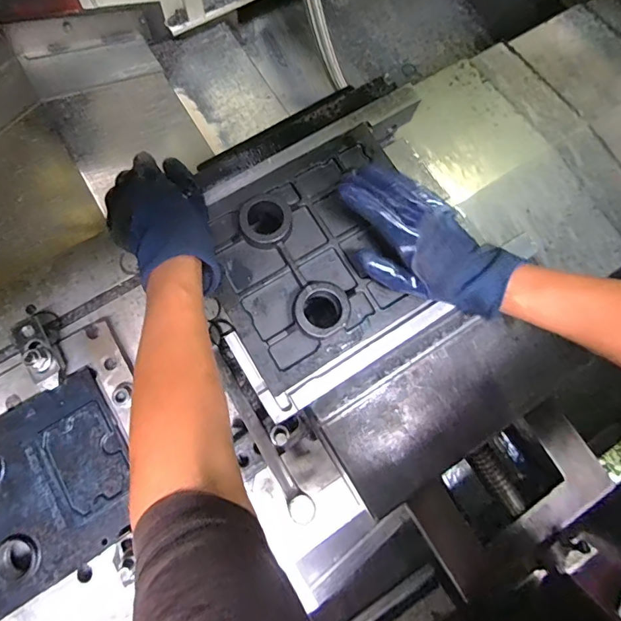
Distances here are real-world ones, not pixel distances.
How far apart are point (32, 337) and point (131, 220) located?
0.266 metres

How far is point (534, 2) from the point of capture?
3.503 ft

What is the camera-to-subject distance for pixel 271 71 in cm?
121.0

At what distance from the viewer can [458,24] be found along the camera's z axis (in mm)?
1215

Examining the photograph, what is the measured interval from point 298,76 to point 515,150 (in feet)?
2.433

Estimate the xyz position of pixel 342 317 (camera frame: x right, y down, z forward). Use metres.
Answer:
(0.030, 0.004, 0.435)

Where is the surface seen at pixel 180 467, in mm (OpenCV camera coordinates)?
(-81, 94, 270)

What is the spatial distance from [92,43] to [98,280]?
0.736m

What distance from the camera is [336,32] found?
1.261 meters

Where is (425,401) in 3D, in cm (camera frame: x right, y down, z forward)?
(12.0, 9.3, 47.8)

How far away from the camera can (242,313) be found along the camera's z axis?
44.4cm

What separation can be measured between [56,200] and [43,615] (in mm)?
743

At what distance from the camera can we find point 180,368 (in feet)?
1.010

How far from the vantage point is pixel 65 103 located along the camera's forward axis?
907 mm

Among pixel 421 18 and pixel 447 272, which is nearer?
pixel 447 272

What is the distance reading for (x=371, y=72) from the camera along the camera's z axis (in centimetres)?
124.7

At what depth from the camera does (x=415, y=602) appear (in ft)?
3.021

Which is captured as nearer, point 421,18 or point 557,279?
point 557,279

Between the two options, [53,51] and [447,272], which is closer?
[447,272]

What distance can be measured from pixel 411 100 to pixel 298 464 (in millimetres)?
501

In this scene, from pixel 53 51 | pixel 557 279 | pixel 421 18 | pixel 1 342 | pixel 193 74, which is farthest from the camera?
pixel 421 18

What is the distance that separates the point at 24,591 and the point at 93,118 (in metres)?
0.898

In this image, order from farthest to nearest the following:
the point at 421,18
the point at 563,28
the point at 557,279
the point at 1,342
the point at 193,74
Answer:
1. the point at 421,18
2. the point at 193,74
3. the point at 563,28
4. the point at 1,342
5. the point at 557,279
